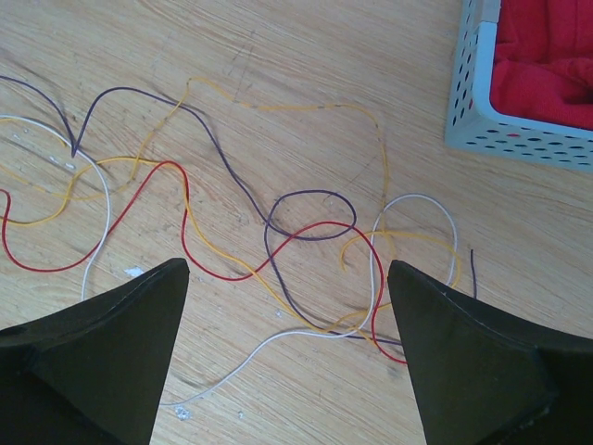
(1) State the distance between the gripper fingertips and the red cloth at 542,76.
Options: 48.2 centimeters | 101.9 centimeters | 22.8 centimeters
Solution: 22.8 centimeters
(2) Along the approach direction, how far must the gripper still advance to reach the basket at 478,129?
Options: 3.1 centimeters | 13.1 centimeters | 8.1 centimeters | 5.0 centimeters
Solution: 13.1 centimeters
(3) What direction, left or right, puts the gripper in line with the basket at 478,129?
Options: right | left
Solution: right
